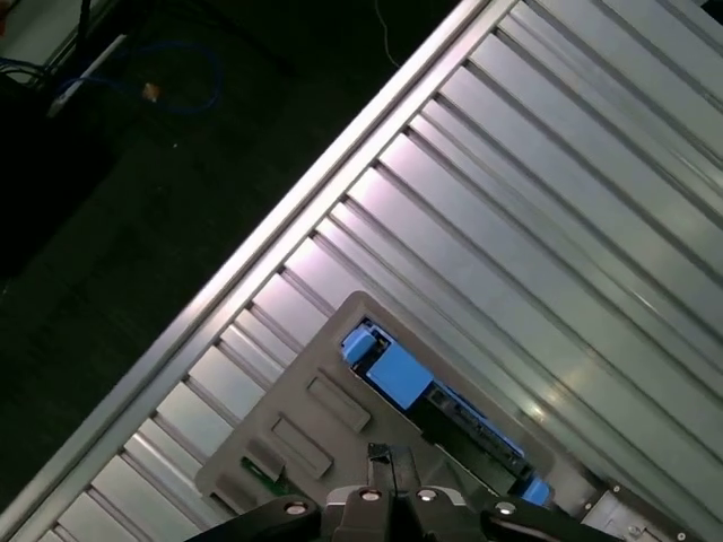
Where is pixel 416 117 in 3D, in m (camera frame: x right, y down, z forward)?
(0.046, -0.135, 0.380)

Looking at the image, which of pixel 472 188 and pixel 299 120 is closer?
pixel 472 188

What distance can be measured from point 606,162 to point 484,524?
36.7 centimetres

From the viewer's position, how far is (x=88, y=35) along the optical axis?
3.516 ft

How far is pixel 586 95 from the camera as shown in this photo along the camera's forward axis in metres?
0.38

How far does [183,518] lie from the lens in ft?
1.18

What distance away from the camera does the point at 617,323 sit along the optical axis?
37.5cm

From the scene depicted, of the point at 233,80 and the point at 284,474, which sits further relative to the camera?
the point at 233,80

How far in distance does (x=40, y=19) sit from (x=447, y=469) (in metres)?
1.33

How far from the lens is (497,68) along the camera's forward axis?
1.254ft

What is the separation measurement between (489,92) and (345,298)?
216 millimetres

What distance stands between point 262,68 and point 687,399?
1.18 meters

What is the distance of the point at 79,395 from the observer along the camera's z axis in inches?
44.48

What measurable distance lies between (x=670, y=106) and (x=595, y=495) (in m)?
0.34

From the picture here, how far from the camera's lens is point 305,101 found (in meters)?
1.18

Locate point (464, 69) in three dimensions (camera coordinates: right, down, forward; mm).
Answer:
(88, -178, 381)

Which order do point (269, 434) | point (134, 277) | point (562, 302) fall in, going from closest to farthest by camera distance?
point (269, 434) < point (562, 302) < point (134, 277)

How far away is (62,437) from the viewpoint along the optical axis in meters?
1.13

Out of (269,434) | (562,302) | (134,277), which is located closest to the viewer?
(269,434)

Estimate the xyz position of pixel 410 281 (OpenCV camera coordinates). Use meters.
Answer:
(0.040, 0.004, 0.373)

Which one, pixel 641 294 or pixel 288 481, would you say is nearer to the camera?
pixel 288 481

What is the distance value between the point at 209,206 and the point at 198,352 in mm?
870

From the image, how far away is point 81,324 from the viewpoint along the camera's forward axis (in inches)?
44.81
